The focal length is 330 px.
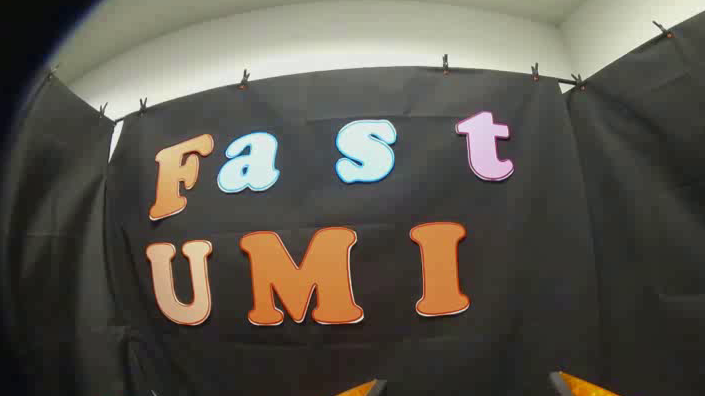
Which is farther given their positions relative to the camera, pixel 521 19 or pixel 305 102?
pixel 521 19

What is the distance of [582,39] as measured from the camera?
1372mm

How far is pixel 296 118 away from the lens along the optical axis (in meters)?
1.225

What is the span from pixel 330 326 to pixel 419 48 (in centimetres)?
144.0

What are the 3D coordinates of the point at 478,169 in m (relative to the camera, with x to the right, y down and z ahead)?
(0.408, -0.116, 1.028)

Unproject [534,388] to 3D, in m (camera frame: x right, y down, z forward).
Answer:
(0.538, 0.697, 0.751)

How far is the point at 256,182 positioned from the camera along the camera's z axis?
45.14 inches

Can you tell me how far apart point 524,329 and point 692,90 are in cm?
104.6

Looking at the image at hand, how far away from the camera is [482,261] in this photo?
91.7cm

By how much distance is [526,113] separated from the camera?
109.3 cm

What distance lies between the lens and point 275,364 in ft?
3.029

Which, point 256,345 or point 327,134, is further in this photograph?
point 327,134

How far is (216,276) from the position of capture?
3.431 feet

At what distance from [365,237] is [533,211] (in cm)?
55.5

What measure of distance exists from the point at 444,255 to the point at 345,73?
91.8 cm

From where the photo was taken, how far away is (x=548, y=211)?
0.941 meters

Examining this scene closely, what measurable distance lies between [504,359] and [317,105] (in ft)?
3.995

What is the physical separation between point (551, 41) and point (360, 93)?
1345 mm

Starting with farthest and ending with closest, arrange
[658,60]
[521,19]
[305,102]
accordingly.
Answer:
[521,19]
[305,102]
[658,60]

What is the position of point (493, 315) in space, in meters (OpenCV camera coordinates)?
(0.410, 0.404, 0.853)

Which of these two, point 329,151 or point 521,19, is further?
point 521,19

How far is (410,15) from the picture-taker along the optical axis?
1.570m

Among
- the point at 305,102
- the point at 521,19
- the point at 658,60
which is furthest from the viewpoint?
the point at 521,19
